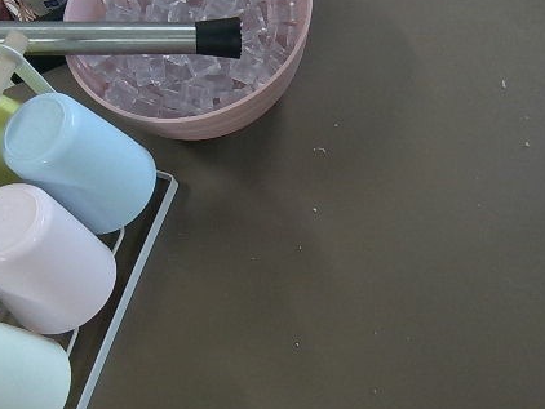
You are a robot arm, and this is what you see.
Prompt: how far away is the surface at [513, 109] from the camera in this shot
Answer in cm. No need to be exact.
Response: 51 cm

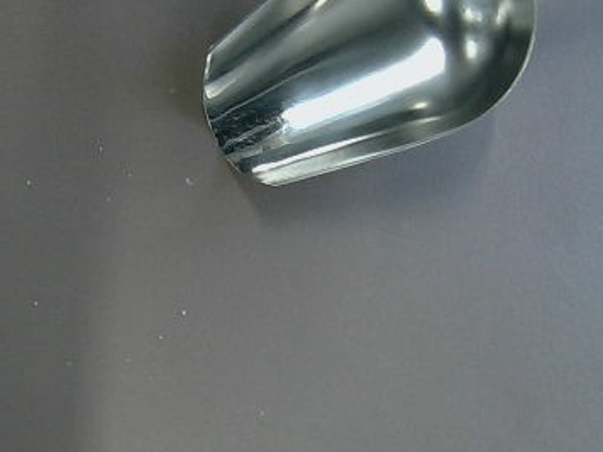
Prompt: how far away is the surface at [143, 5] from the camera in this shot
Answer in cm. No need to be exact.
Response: 38 cm

